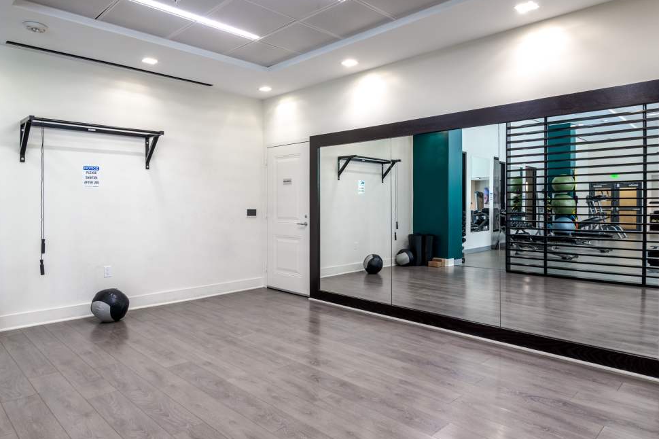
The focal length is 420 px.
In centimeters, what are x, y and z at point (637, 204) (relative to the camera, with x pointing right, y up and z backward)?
(242, 12, -333)

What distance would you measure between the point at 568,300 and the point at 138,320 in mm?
4501

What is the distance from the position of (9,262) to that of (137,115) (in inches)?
82.9

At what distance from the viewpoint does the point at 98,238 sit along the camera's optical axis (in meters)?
4.82

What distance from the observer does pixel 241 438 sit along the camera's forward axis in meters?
2.29

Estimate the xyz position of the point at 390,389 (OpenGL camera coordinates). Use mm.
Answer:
(414, -1154, -2893)

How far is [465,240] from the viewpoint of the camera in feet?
15.2

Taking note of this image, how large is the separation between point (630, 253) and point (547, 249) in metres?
0.68

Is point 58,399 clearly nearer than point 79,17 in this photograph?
Yes

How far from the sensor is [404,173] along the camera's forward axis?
4.81m

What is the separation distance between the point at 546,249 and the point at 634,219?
31.1 inches

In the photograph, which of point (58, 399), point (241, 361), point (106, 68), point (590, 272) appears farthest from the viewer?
point (106, 68)

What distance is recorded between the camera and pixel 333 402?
2.70 meters

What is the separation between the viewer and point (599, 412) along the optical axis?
2.57 metres

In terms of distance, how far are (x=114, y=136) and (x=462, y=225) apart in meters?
4.13

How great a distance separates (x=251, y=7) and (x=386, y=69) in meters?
1.76

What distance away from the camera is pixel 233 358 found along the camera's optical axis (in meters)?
3.48

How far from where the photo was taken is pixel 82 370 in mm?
3228

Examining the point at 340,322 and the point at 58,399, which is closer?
the point at 58,399

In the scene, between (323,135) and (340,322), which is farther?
(323,135)

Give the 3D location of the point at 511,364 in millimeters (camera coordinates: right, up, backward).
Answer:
(1437, -1141, -3347)

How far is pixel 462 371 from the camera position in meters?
3.21

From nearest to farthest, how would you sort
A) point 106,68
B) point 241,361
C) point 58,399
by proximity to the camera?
1. point 58,399
2. point 241,361
3. point 106,68
